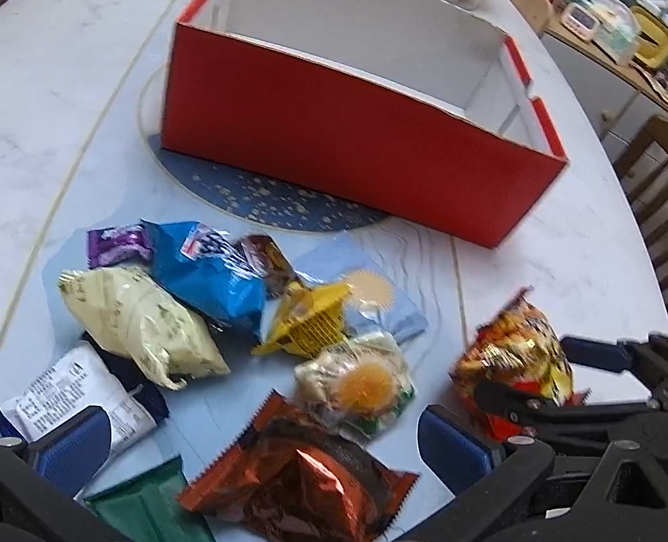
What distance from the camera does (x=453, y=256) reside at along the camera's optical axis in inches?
14.79

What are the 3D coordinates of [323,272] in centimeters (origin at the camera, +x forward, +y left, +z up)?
(31.2, 0.6, -0.1)

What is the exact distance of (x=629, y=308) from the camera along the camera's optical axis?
431 mm

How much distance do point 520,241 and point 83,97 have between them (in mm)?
392

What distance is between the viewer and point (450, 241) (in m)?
0.38

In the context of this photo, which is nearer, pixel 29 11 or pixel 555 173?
pixel 555 173

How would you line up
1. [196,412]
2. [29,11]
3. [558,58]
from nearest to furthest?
[196,412]
[29,11]
[558,58]

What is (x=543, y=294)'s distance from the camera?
0.39 m

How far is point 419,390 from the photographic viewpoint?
298 mm

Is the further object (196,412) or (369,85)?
(369,85)

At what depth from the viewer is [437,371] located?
31.1cm

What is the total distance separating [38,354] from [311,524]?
0.549ft

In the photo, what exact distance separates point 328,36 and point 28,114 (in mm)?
297

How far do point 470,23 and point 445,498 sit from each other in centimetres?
42.3

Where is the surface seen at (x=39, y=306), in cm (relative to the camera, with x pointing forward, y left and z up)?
(24.1, 16.5, -1.9)

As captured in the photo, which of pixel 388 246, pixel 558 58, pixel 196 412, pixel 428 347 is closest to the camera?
pixel 196 412

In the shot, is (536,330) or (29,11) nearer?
(536,330)

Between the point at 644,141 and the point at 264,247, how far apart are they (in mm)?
1028

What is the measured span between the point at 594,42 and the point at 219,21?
0.90 meters

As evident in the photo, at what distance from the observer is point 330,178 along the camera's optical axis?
34.9 centimetres

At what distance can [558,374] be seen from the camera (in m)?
0.28

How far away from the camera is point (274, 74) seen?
0.28 metres

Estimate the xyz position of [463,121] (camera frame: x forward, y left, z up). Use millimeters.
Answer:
(290, -83, 93)
